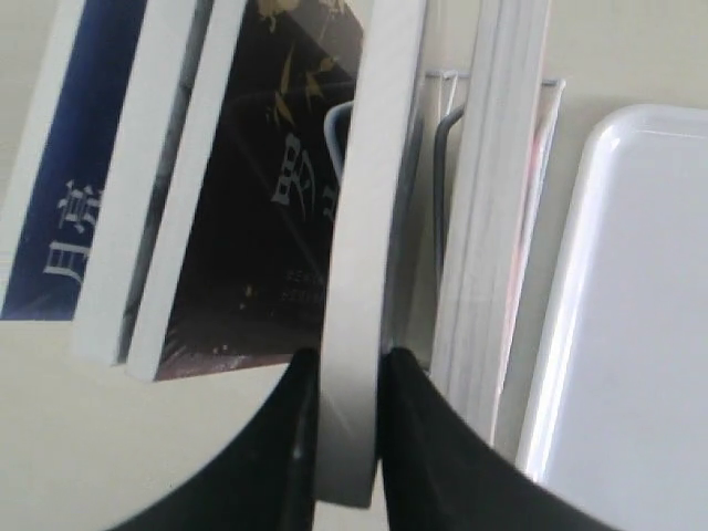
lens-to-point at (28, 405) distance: 413 mm
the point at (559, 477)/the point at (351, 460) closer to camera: the point at (351, 460)
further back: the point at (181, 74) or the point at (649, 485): the point at (649, 485)
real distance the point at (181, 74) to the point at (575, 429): 268 mm
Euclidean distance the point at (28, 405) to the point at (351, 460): 411 mm
